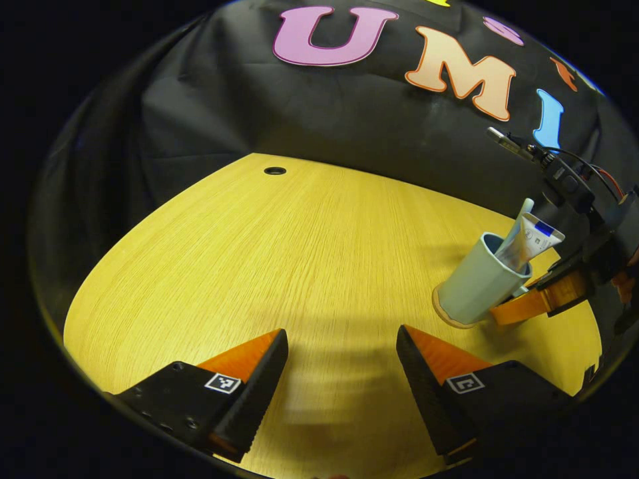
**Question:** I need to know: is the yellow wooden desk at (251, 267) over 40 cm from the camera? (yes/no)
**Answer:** No.

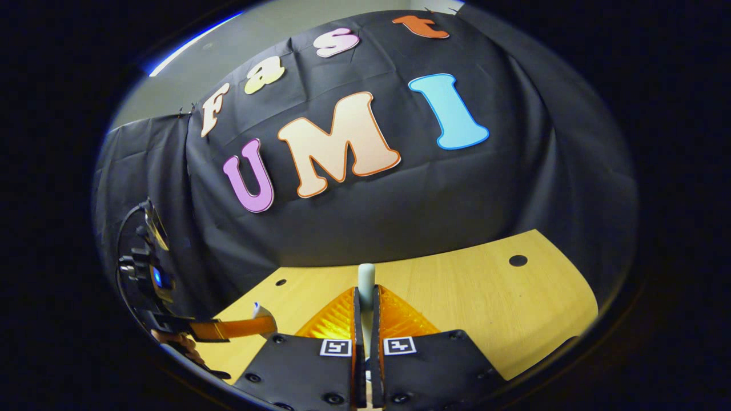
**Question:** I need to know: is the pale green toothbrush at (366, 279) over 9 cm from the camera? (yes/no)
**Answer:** Yes.

